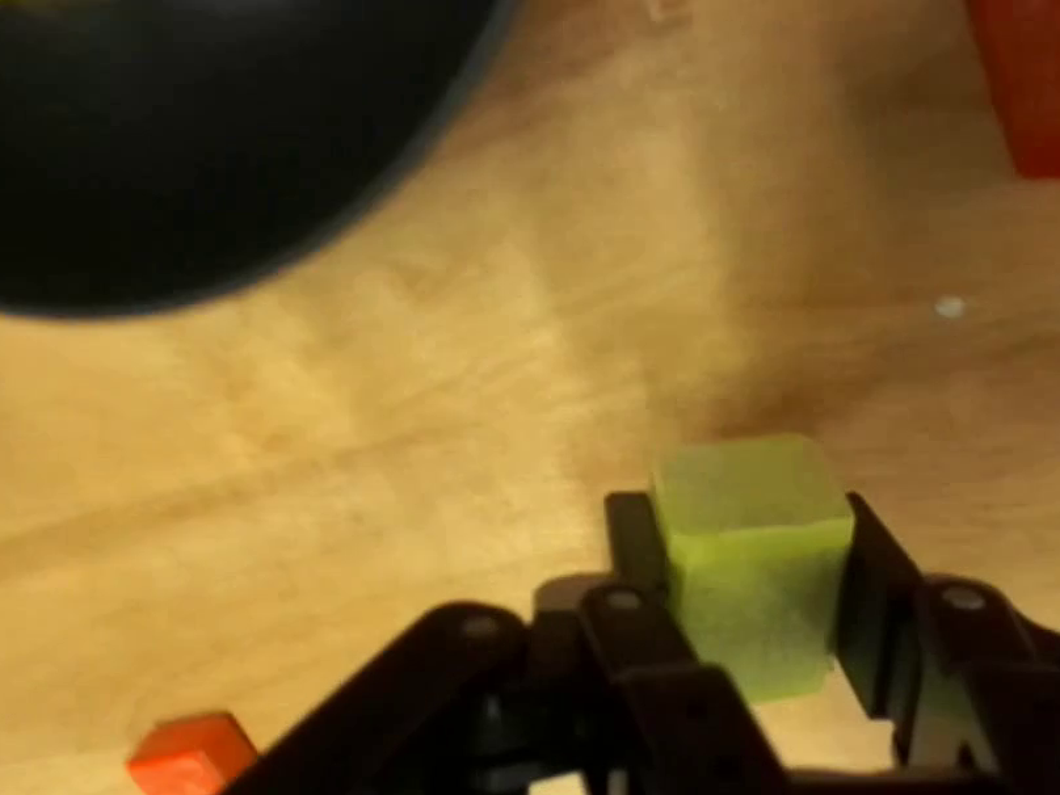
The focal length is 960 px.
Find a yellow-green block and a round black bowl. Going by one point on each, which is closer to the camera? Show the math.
Yellow-green block: pixel (749, 496), depth ≈ 15.3 cm
Round black bowl: pixel (43, 155), depth ≈ 17.9 cm
Depths: 15.3 < 17.9
Closer: yellow-green block
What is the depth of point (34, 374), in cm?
23.5
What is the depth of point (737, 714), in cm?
9.5
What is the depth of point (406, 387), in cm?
22.1
